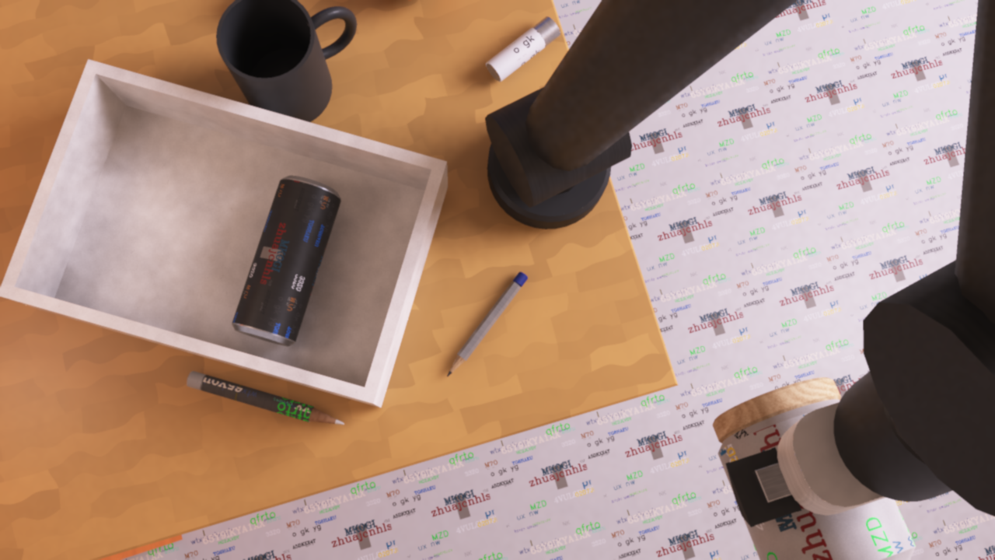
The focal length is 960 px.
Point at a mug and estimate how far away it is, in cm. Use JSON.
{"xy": [279, 49], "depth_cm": 85.4}
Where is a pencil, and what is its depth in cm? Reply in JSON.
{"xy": [489, 320], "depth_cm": 81.5}
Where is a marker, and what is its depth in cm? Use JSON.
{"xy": [258, 398], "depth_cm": 79.1}
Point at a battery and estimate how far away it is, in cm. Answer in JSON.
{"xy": [523, 49], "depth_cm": 84.6}
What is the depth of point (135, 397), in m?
0.80
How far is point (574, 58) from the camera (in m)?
0.53
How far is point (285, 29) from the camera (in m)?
0.82
